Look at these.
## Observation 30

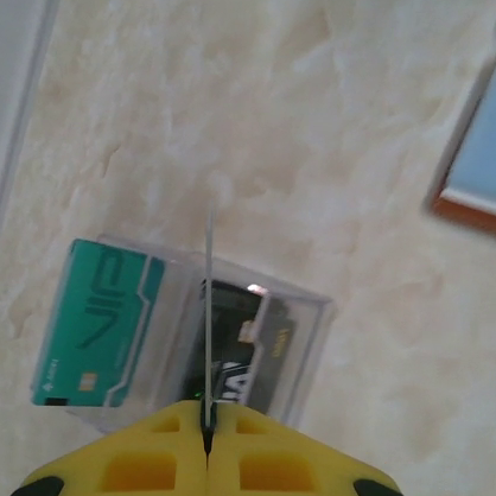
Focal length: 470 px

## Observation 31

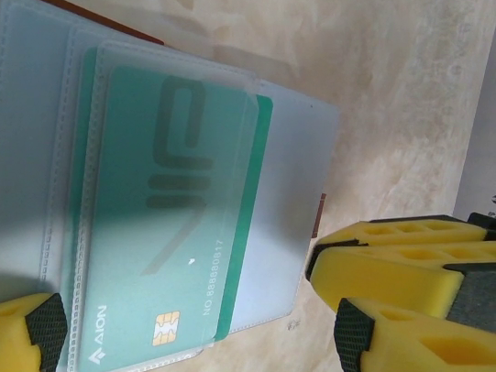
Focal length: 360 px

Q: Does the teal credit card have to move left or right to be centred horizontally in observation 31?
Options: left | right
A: right
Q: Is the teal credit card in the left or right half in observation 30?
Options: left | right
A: left
